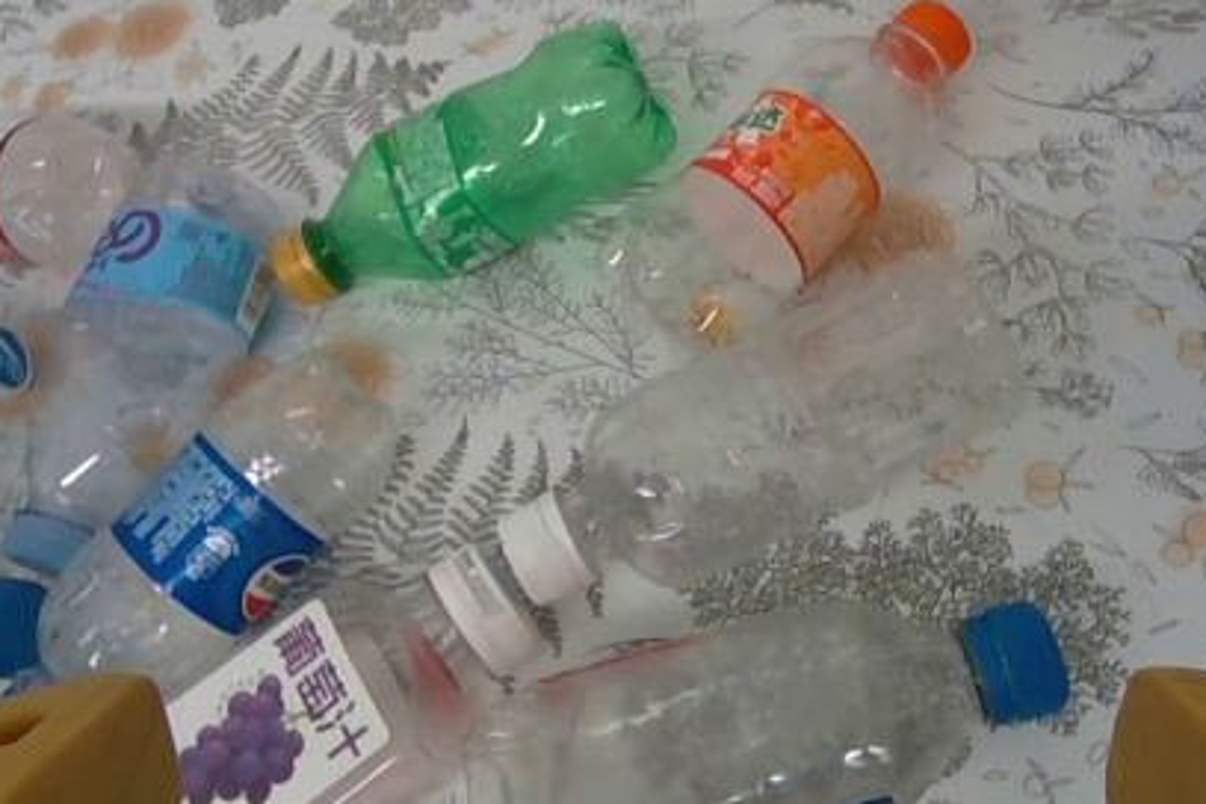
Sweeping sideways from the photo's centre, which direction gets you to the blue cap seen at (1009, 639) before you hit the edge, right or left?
right
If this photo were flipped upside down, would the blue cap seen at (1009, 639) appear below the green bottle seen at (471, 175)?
no
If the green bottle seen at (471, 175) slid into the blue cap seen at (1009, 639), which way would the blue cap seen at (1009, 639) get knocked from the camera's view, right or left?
right
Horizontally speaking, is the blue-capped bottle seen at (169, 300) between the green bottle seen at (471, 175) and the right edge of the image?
no
